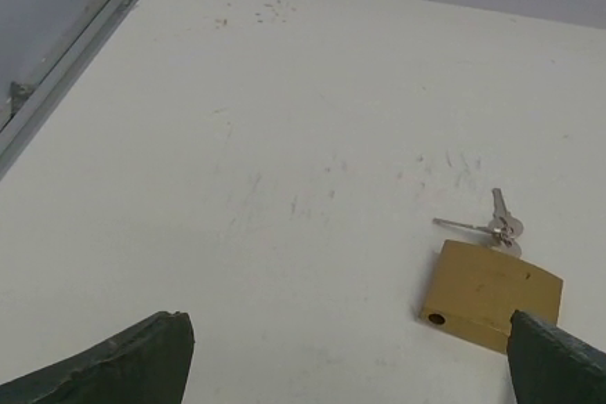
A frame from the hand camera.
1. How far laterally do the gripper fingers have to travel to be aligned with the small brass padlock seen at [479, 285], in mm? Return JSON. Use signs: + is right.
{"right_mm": 67}
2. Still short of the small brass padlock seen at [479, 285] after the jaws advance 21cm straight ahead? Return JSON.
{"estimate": false}
